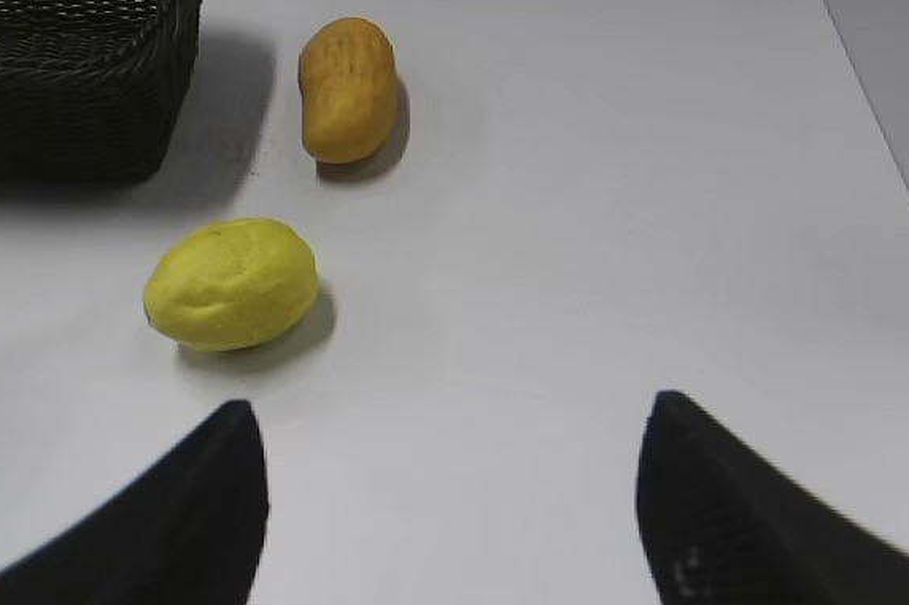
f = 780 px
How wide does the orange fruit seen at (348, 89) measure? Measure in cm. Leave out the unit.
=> 6.2
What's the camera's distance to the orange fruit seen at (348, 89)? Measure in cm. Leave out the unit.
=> 46.8
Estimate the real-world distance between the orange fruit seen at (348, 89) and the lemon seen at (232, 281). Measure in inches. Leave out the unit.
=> 6.3
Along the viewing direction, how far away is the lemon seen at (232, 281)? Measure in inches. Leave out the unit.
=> 14.4
